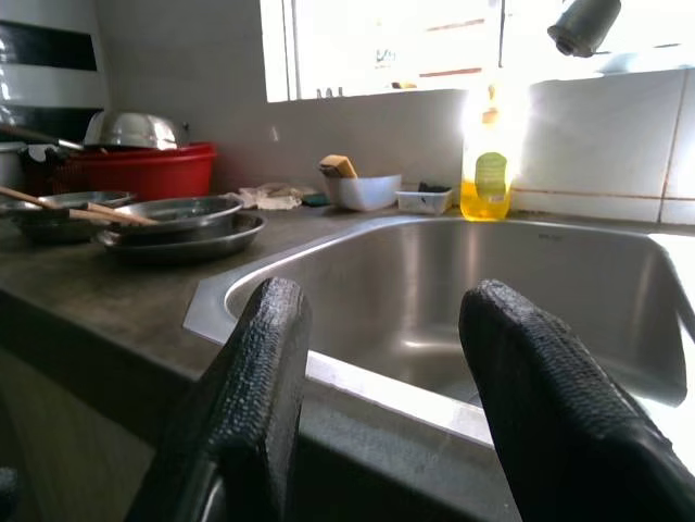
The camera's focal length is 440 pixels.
<question>camera to point (495, 397) distance pls</question>
<answer>From the viewpoint of this photo, point (495, 397) is 0.083 m away.</answer>
<question>Please tell me the depth of point (432, 266) as seen from the camera.</question>
<answer>Point (432, 266) sits 0.629 m from the camera.</answer>
<question>depth check: point (390, 389) vs point (490, 190), which is farther</question>
<answer>Of point (390, 389) and point (490, 190), the more distant from the viewpoint is point (490, 190).</answer>
<question>Which sits closer to the camera, point (263, 19) or point (629, 122), in this frame?</question>
<answer>Point (263, 19) and point (629, 122) differ in depth, and the closer of them is point (629, 122).</answer>
<question>I'd like the distance from the camera to point (30, 153).</question>
<answer>Seen from the camera, point (30, 153) lies at a depth of 0.838 m.</answer>
